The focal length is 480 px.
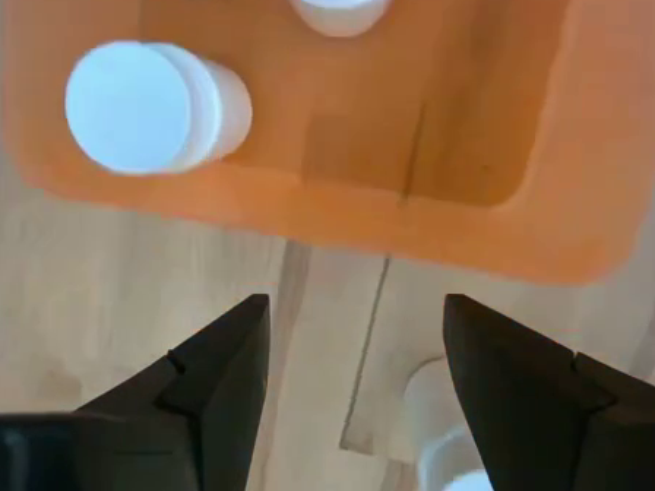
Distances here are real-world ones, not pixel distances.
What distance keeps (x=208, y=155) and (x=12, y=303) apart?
14.3 cm

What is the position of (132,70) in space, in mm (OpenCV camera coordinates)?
(-52, -46, 124)

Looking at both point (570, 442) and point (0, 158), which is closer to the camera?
point (570, 442)

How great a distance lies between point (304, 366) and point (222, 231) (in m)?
0.073

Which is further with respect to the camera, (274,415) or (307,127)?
(274,415)

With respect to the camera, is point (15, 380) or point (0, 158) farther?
point (15, 380)

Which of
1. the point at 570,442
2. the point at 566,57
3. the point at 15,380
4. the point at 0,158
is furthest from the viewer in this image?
the point at 15,380

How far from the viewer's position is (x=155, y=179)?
20.4 cm

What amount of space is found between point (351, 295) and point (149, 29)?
139 millimetres

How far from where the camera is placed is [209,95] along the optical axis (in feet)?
0.461

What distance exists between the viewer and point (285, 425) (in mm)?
232

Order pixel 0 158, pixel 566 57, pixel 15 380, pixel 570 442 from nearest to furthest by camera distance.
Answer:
pixel 570 442
pixel 566 57
pixel 0 158
pixel 15 380

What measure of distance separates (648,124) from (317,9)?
14.3cm

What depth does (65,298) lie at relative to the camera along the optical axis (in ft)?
0.723

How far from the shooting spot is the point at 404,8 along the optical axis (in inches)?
7.19

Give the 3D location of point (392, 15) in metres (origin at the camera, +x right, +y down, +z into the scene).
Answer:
(0.025, -0.090, 0.184)

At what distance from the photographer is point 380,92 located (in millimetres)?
191

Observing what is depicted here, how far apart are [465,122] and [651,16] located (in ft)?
0.257

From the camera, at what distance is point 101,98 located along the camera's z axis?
0.125 meters

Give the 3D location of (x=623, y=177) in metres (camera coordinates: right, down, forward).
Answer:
(0.122, -0.028, 0.195)

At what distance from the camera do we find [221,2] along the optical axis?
0.185 metres

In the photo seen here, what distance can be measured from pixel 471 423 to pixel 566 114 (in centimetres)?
14.8

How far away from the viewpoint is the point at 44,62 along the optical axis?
0.194 meters
